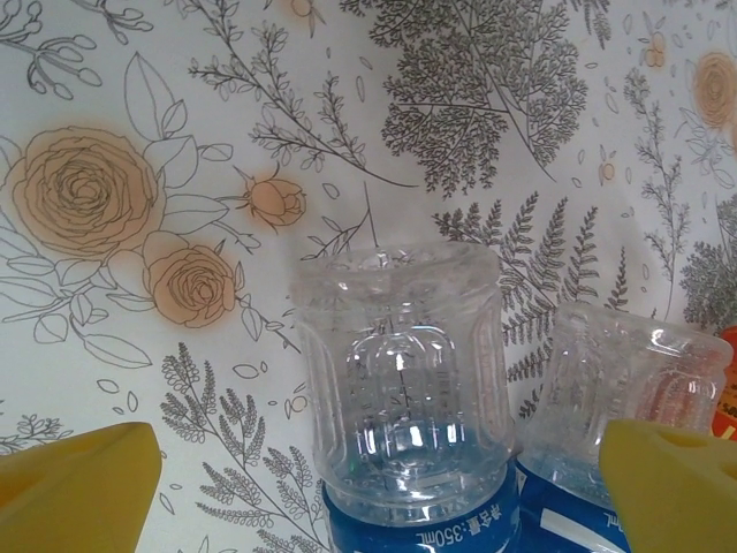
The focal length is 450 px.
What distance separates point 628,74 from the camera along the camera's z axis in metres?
0.22

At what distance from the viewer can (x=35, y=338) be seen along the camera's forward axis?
131 mm

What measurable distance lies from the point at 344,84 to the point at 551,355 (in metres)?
0.15

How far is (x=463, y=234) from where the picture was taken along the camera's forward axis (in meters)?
0.19

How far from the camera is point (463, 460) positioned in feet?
0.42

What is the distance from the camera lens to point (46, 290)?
0.13 m

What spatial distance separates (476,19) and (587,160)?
84 mm

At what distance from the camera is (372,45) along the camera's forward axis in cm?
16.4

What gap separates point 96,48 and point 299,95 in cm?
6.2

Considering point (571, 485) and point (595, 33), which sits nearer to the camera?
point (571, 485)

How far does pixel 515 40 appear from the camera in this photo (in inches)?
7.43

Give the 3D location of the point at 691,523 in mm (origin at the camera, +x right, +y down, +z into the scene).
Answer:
(50, 38, 69)

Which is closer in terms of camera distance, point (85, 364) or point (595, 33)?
point (85, 364)

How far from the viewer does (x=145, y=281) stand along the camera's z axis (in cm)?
14.2

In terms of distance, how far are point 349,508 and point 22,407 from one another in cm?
10.1

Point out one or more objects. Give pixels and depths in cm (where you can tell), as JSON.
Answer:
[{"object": "clear ribbed blue-labelled bottle", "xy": [397, 380]}, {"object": "floral tablecloth", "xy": [173, 138], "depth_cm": 14.1}]

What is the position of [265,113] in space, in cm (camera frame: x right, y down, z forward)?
(-3.6, -5.5, 15.2)

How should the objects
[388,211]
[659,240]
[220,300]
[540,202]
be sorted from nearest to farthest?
[220,300] < [388,211] < [540,202] < [659,240]
